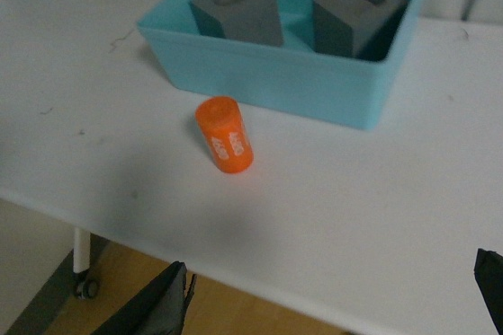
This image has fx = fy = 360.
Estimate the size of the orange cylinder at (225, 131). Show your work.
Real size ≈ 8.7 cm
Edge pixels: (211, 98), (241, 169)
Apparent size = sqrt((241 - 211)^2 + (169 - 98)^2) = 77 px
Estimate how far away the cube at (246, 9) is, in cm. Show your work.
Real size ≈ 12.2 cm
Edge pixels: (191, 1), (278, 14)
Apparent size = sqrt((278 - 191)^2 + (14 - 1)^2) = 88 px
Distance = focal length * real size / apparent size = 360 * 12.2 / 88 = 49.9 cm
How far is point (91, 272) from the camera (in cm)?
129.2
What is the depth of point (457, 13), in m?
0.543
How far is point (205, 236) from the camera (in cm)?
37.7
